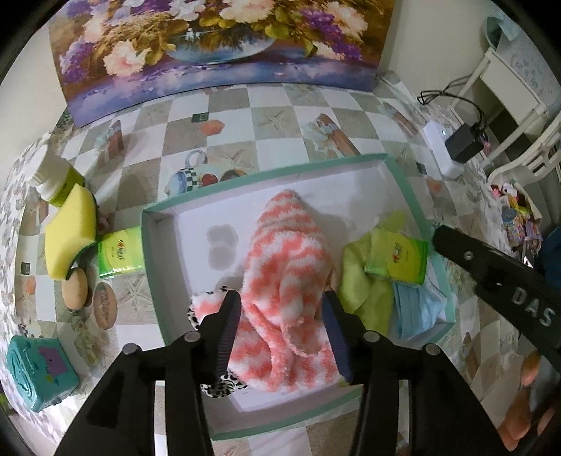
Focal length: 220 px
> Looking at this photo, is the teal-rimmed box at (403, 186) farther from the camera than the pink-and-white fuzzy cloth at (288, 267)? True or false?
True.
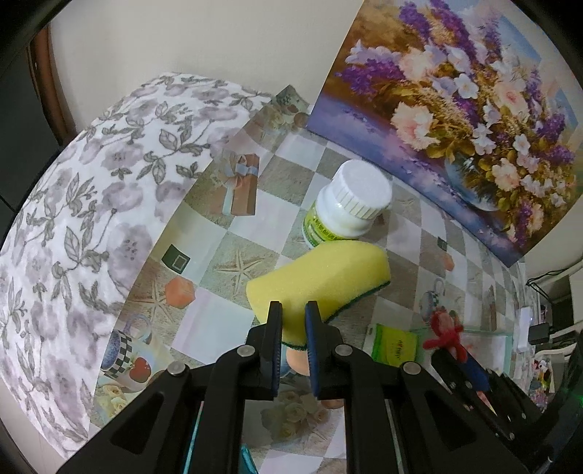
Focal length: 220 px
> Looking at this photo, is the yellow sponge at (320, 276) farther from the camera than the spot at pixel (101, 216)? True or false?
False.
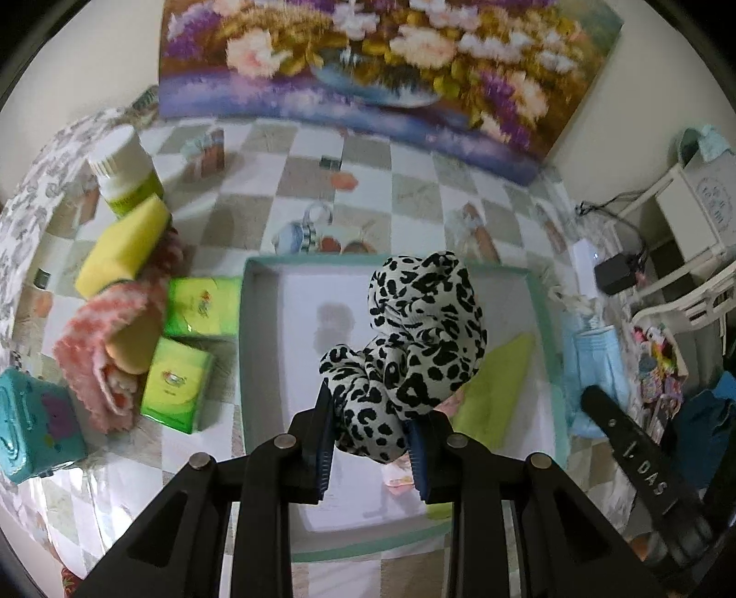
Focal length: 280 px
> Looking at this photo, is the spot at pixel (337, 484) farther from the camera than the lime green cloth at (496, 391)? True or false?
False.
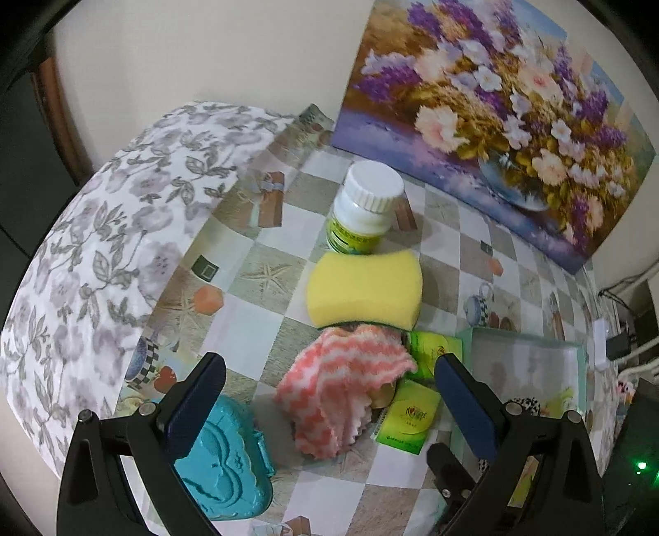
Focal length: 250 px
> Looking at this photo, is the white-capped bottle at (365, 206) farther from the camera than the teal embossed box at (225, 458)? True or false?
True.
